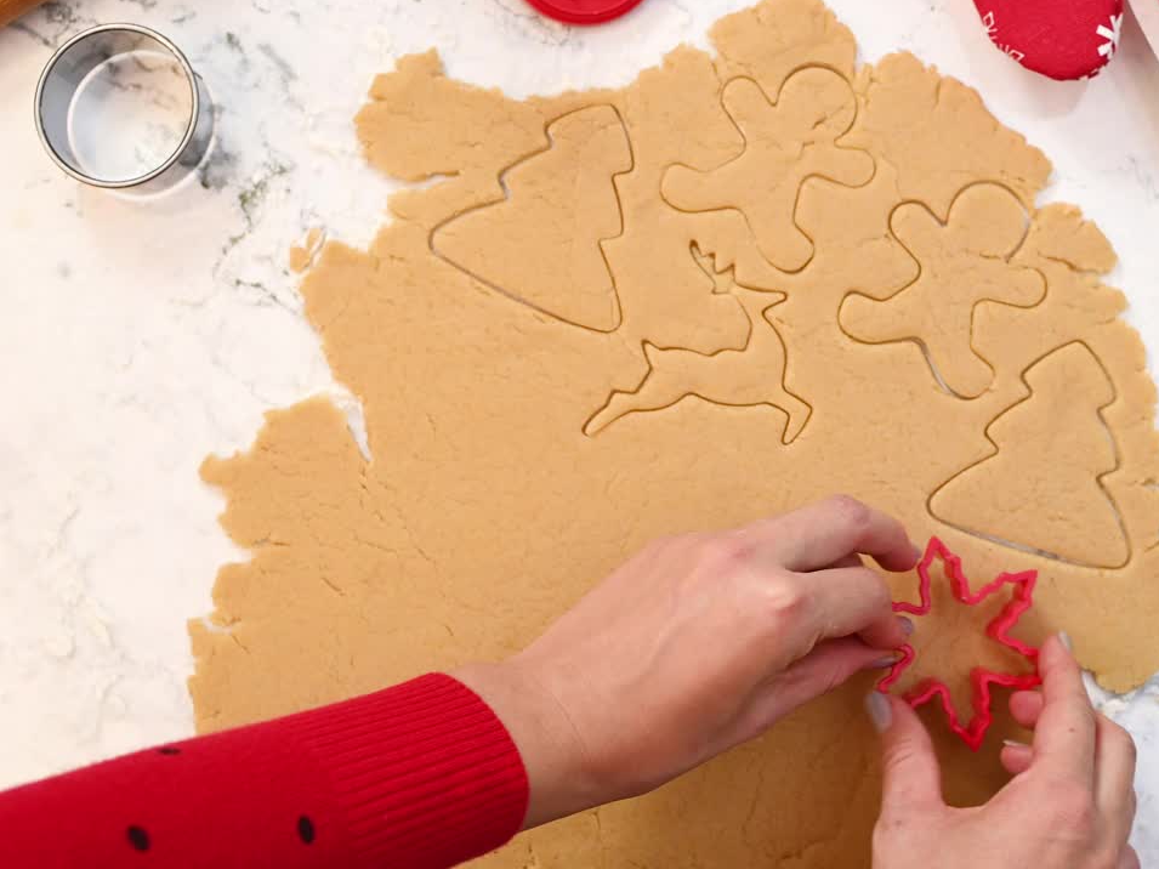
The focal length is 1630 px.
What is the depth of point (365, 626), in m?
0.519
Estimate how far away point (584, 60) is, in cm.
54.4
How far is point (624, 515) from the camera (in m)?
0.523
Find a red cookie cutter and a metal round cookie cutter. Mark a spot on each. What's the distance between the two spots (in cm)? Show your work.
Red cookie cutter: pixel (992, 630), depth ≈ 52.5 cm
Metal round cookie cutter: pixel (77, 74), depth ≈ 53.3 cm
Difference across the image ≈ 34.8 cm
Depth difference = 53.3 - 52.5 = 0.8 cm
Distance = √(difference across the image² + depth difference²) = √(34.8² + 0.8²) = 34.8 cm
